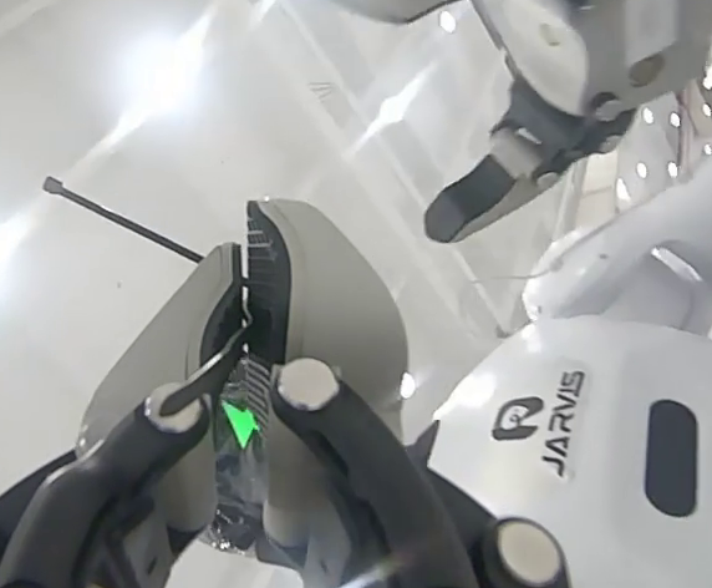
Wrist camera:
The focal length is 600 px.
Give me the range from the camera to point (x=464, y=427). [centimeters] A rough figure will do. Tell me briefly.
Point (x=464, y=427) is at a depth of 42 cm.

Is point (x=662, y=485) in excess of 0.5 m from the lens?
no

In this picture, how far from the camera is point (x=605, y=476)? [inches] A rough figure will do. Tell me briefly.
The depth of point (x=605, y=476) is 14 in.

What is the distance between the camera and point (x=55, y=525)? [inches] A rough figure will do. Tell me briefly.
Point (x=55, y=525) lies at roughly 3 in from the camera.

